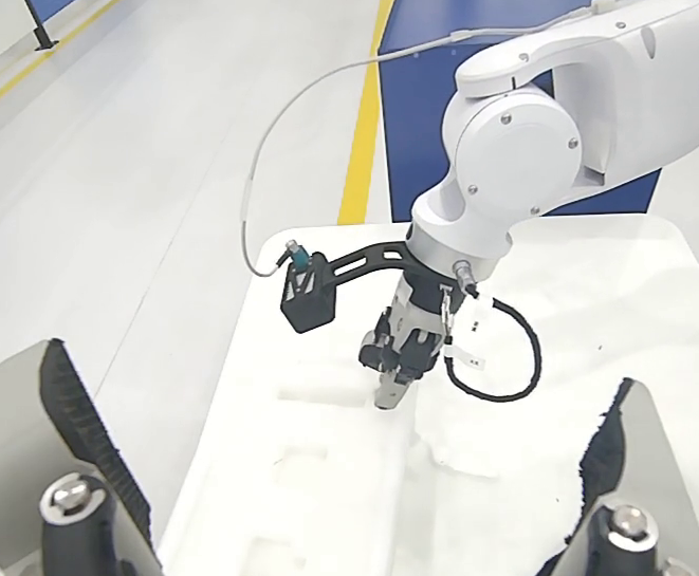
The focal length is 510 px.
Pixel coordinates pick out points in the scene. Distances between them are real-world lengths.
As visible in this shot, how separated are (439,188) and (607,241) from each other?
1.404 feet

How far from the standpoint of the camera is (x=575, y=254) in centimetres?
68.7

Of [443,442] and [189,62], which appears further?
[189,62]

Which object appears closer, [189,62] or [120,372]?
[120,372]

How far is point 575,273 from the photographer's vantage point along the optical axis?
0.660m

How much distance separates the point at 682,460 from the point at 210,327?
52.72 inches

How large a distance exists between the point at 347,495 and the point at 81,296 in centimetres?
160.6

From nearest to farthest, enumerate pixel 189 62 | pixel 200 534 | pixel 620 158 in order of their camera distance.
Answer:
1. pixel 620 158
2. pixel 200 534
3. pixel 189 62

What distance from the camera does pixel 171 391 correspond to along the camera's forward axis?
1.397 m

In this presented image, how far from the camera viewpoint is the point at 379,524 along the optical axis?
41.4cm

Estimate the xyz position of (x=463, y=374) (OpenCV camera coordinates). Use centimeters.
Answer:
(13.0, 9.8, 56.7)

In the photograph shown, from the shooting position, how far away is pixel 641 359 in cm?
54.6

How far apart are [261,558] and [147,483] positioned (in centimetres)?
92.3

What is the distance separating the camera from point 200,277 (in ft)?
5.720

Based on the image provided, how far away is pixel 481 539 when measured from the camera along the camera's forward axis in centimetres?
42.4

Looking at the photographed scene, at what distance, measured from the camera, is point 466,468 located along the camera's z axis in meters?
0.479

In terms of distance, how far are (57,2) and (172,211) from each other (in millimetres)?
3077

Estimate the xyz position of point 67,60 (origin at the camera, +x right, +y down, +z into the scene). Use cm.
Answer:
(-192.0, -154.2, 362.8)

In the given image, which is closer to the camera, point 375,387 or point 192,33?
point 375,387

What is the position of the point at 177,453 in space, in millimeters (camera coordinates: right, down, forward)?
(-439, 418, 1244)

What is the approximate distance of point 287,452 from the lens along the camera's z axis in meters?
0.490

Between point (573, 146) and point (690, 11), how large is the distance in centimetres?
8.8

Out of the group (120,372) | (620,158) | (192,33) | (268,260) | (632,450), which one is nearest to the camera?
(632,450)
